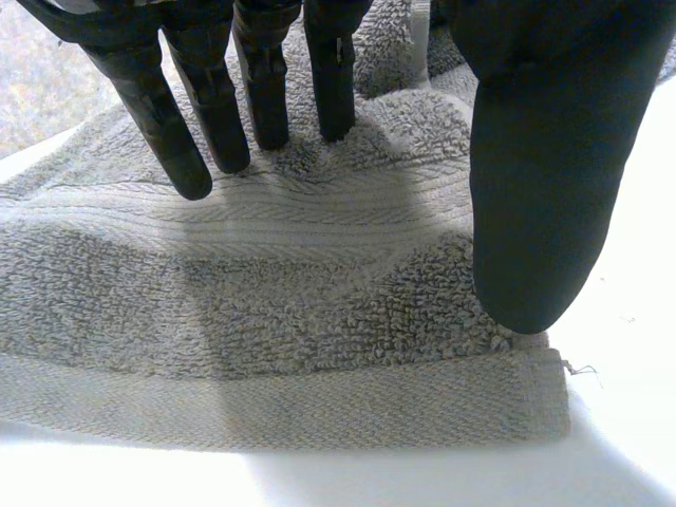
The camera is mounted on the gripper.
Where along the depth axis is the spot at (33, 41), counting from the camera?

543 millimeters

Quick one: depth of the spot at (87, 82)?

587 millimeters

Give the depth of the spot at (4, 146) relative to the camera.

583 millimeters

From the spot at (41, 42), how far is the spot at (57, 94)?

65 millimeters

